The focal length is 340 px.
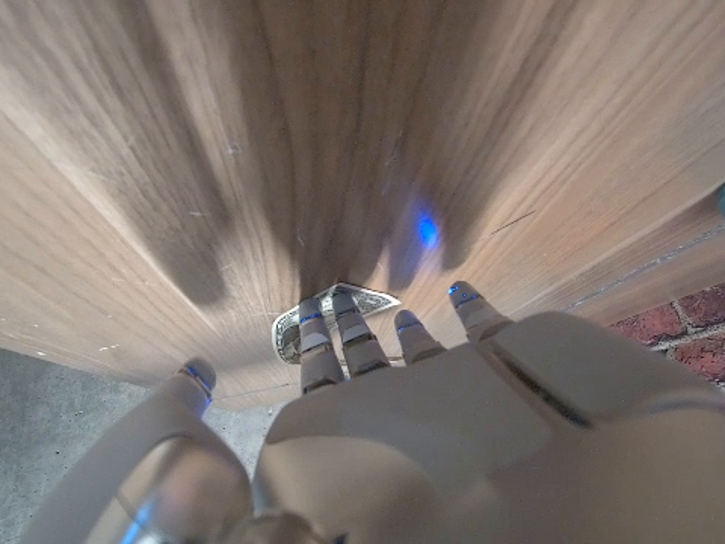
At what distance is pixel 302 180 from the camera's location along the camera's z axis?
0.303 feet

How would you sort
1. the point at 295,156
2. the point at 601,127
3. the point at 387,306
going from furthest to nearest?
the point at 387,306
the point at 601,127
the point at 295,156

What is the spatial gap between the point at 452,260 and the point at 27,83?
0.148 meters

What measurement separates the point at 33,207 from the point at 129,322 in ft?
0.249

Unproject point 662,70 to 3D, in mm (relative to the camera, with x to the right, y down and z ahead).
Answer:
(70, -44, 94)

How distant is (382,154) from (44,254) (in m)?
0.105

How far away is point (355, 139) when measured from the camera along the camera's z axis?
3.37 inches

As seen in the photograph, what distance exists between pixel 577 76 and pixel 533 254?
99mm

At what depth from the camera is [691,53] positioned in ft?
0.304

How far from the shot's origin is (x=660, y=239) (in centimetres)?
19.6

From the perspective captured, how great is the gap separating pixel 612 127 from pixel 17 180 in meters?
0.155

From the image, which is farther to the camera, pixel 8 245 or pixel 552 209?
pixel 552 209

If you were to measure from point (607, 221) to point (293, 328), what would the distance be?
0.477ft

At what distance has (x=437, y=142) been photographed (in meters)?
0.094

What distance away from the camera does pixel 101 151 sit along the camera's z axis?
2.67 inches

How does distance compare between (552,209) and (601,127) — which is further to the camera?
(552,209)

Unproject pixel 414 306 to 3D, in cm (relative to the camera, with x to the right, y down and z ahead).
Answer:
(2.8, 1.8, 20.0)

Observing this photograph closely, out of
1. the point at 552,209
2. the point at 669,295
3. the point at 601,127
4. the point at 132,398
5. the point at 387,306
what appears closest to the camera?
the point at 601,127

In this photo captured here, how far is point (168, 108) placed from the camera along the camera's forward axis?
6.4 cm

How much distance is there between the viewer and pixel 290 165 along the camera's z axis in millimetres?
86

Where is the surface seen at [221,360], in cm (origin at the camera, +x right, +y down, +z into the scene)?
(-9.5, 5.5, 21.2)

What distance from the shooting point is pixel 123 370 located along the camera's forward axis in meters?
0.188

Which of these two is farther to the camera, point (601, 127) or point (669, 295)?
point (669, 295)
